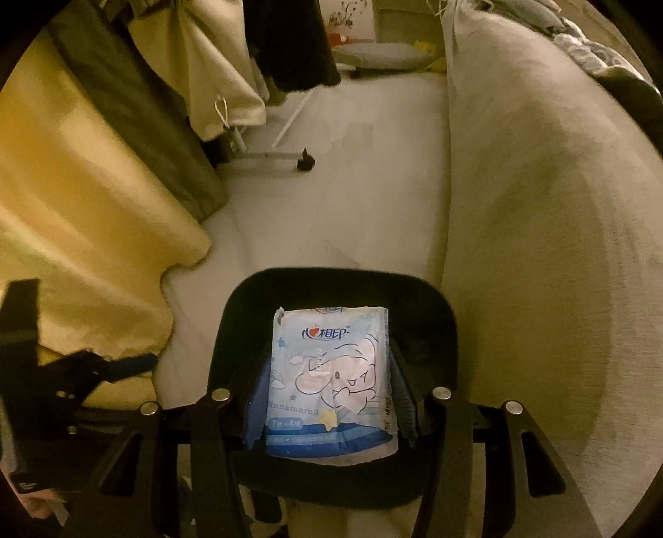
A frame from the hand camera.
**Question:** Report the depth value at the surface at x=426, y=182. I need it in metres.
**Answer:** Somewhere near 0.586m.

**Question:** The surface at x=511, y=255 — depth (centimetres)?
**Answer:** I'd estimate 17.8cm.

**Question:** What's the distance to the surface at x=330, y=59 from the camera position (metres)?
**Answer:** I'd say 0.319m.

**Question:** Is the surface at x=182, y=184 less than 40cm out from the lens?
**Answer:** no

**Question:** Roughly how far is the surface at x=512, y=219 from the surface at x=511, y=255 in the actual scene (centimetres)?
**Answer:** Best guess: 3.7cm.

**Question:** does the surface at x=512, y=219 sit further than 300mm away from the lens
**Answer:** no

